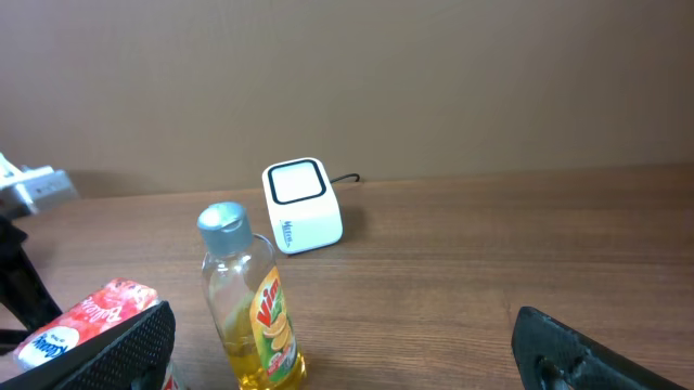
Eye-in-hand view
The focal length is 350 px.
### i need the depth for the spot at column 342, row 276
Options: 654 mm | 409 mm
409 mm

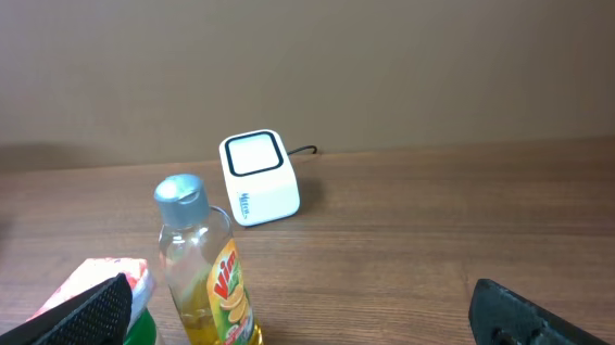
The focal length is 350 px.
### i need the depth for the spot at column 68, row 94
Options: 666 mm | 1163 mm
666 mm

